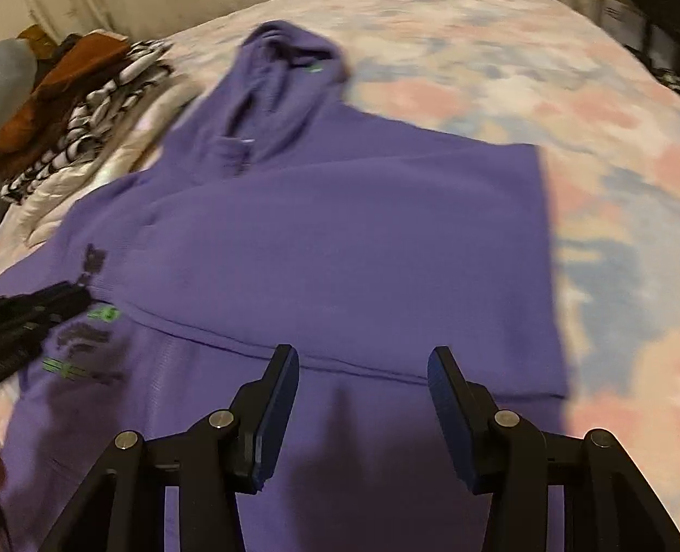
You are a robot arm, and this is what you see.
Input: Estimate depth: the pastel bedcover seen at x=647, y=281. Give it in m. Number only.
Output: 0.166
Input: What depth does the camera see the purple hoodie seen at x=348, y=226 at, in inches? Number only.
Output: 9.0
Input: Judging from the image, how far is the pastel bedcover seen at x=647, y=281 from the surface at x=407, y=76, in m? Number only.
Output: 0.344
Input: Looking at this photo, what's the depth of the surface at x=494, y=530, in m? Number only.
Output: 0.043
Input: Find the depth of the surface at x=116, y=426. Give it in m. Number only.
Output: 0.182
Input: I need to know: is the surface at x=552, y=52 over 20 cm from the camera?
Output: yes
